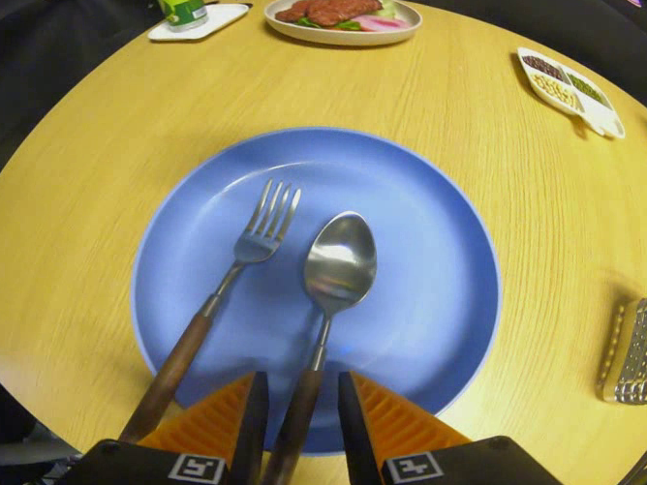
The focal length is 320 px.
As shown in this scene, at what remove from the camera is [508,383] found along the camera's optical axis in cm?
16.2

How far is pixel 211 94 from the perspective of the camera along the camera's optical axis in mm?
266

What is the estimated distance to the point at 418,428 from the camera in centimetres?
8.8

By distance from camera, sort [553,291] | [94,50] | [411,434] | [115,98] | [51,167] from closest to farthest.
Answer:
1. [411,434]
2. [553,291]
3. [51,167]
4. [115,98]
5. [94,50]

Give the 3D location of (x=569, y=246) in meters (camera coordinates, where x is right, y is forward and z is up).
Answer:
(0.198, 0.199, -0.001)

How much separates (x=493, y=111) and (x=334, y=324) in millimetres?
274

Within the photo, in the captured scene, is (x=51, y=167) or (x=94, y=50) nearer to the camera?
(x=51, y=167)

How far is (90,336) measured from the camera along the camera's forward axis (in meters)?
0.17

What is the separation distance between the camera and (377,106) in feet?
0.83

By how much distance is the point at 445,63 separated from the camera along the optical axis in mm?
292

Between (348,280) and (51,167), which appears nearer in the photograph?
(348,280)

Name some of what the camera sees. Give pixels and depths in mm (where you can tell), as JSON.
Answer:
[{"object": "white divided dish", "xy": [570, 92]}, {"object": "fork", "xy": [263, 235], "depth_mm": 191}, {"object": "round wooden table", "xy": [68, 210], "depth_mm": 216}, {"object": "spoon", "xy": [326, 297], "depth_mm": 170}, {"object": "big blue plate", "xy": [425, 277], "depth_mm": 181}, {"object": "small white coaster", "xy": [200, 22], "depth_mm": 330}]

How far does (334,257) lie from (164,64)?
0.36m

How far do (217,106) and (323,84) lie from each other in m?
0.10

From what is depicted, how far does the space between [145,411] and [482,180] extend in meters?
0.28

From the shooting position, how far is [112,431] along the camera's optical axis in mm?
145

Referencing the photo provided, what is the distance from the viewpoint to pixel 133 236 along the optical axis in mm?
205

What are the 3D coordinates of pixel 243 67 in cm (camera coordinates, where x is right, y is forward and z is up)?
(-8.3, 28.5, 21.8)
